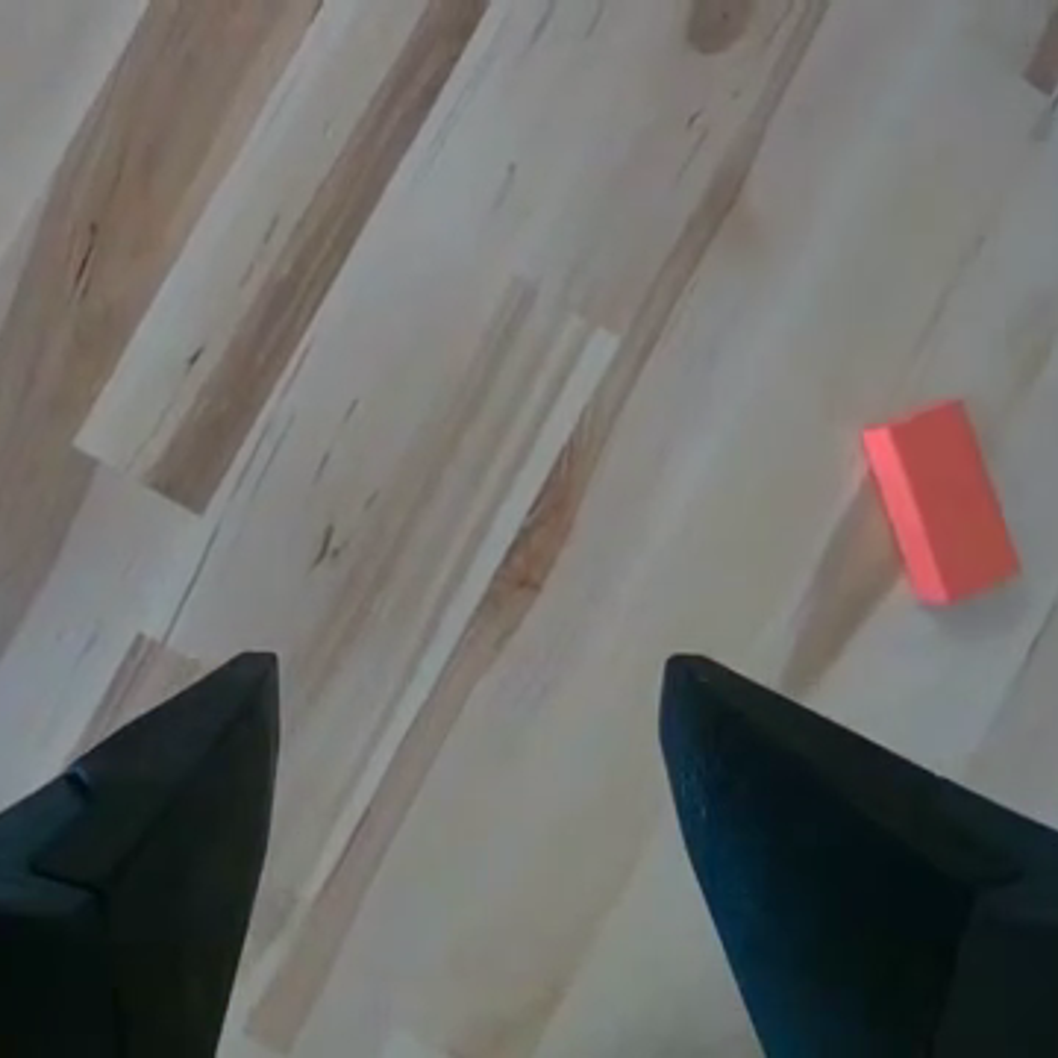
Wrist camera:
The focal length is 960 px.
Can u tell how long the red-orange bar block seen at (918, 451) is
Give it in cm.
About 6.1 cm, I think.
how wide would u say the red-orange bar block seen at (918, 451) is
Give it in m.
The red-orange bar block seen at (918, 451): about 0.033 m.
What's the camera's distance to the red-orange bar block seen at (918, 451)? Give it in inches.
11.9 in, roughly.
